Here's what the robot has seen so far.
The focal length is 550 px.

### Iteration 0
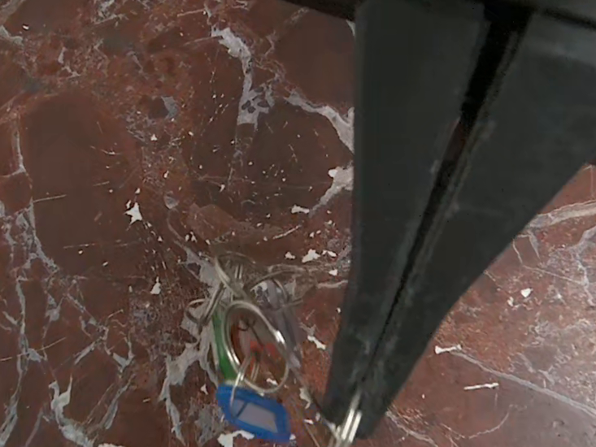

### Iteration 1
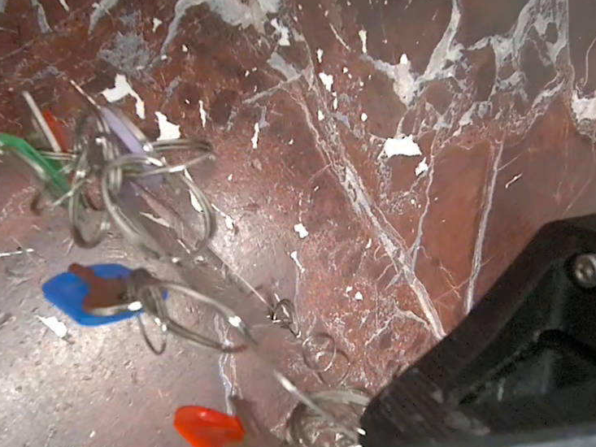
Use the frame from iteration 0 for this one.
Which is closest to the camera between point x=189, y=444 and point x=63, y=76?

Out of point x=189, y=444 and point x=63, y=76, closest to the camera is point x=189, y=444.


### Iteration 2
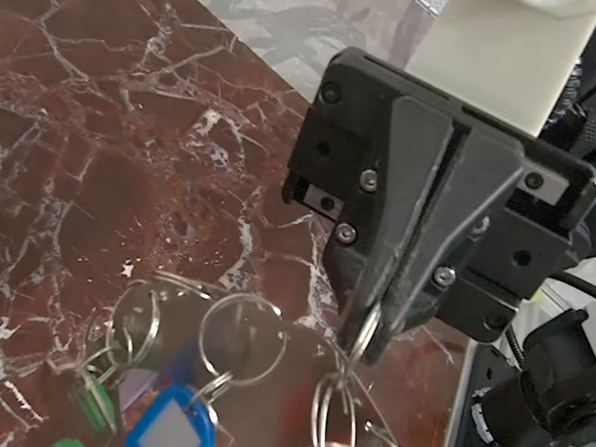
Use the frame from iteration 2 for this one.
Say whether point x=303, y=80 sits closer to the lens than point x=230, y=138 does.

no

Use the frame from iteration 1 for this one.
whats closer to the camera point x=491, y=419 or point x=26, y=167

Between point x=491, y=419 and point x=26, y=167, the one more in the foreground is point x=491, y=419.

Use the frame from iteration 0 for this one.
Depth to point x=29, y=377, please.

Relative to the camera, point x=29, y=377 sits at a depth of 11.3 inches.

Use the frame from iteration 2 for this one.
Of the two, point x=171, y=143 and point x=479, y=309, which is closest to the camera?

Between point x=171, y=143 and point x=479, y=309, the lens is nearest to point x=479, y=309.

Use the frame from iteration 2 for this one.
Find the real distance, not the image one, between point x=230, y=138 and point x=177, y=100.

The direct distance between point x=230, y=138 and point x=177, y=100 works out to 2.8 inches.

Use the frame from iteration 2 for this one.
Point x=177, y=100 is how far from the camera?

From the lens, point x=177, y=100 is about 23.7 inches away.

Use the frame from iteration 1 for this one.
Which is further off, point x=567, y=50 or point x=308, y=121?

In terms of distance to the camera, between point x=567, y=50 and point x=308, y=121 the larger belongs to point x=567, y=50.

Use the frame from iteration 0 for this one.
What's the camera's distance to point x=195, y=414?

By my estimate, point x=195, y=414 is 10.6 inches from the camera.

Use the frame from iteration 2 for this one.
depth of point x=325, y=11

The estimated depth of point x=325, y=11 from the camera is 30.3 inches.

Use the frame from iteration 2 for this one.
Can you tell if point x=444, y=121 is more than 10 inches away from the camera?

no

